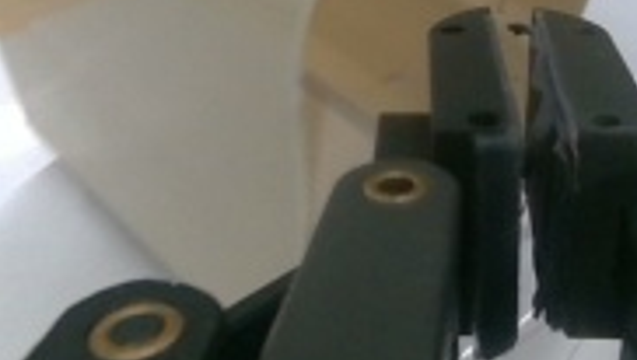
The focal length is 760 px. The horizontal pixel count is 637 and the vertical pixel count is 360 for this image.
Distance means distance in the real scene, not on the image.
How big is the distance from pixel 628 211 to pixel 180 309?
0.155ft

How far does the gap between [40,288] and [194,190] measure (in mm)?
110

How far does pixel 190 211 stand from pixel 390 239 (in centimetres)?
17.0

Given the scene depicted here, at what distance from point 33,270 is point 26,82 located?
0.235 ft

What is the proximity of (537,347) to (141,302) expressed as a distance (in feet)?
0.805

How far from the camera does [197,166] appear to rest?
8.35 inches

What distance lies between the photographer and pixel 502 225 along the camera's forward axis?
0.087 meters

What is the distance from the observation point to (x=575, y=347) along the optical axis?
0.944 feet

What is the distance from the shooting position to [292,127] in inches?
6.18

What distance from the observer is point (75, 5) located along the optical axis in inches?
8.44

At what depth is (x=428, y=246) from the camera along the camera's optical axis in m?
0.071

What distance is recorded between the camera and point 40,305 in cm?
30.1

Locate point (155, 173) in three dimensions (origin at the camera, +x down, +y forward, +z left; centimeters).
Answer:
(-0.2, 24.3, 4.7)

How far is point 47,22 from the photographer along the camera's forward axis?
0.238 meters

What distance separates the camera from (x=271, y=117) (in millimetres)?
163

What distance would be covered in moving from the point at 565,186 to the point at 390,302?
0.101 feet

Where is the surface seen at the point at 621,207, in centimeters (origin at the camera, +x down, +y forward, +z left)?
(0.3, 8.2, -3.4)

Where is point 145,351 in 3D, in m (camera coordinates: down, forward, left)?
(0.014, 0.066, 0.014)
